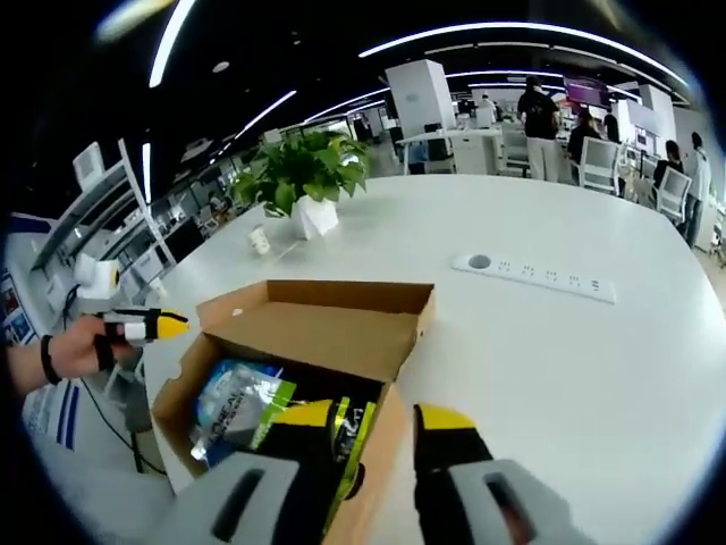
Q: Let me check the distance from the spot at (x=254, y=209) to the spot at (x=377, y=426). (Unit: inches)
A: Somewhere around 67.2 inches.
Q: Could you estimate how far the spot at (x=377, y=426) is from the camera? (Unit: inches)
A: The depth is 5.4 inches.
Q: 3 inches — is the spot at (x=362, y=370) closer than that to the camera?
A: No
